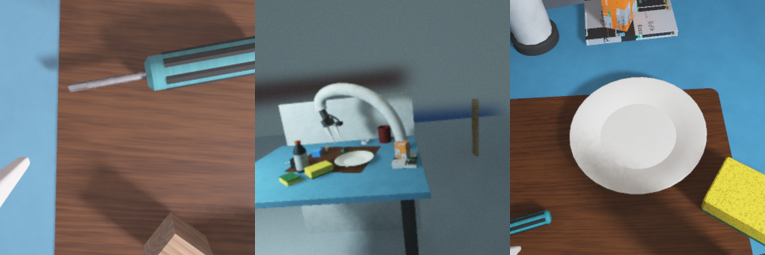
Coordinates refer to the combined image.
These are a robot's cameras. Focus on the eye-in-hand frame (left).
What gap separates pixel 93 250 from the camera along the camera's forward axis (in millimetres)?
168

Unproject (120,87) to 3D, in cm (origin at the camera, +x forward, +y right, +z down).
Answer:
(15.6, -0.3, -2.3)

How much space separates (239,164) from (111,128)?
8.2 centimetres

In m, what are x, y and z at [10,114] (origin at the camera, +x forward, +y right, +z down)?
(0.164, -0.068, -0.007)

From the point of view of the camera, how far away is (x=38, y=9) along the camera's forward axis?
0.16 metres

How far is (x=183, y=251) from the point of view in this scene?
134mm

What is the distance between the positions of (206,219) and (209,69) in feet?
0.31

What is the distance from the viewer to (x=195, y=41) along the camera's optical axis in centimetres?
15.0

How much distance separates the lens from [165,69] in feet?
0.44

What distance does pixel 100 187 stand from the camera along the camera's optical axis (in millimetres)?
164

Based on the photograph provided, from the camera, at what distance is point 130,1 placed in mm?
151

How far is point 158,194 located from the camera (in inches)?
6.34
